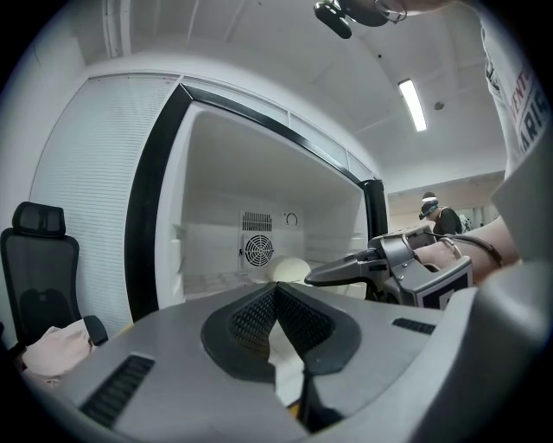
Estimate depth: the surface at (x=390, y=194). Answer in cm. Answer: Approximately 267.8 cm.
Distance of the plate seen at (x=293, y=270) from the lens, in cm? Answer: The camera is 19.8 cm from the plate seen at (x=293, y=270).
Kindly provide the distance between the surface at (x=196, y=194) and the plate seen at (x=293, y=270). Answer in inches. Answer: It's about 9.2 in.
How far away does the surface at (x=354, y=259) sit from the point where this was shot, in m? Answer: Estimated at 0.146 m.
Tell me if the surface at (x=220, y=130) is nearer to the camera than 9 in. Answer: Yes
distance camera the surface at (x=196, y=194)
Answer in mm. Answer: It's roughly 239 mm from the lens.
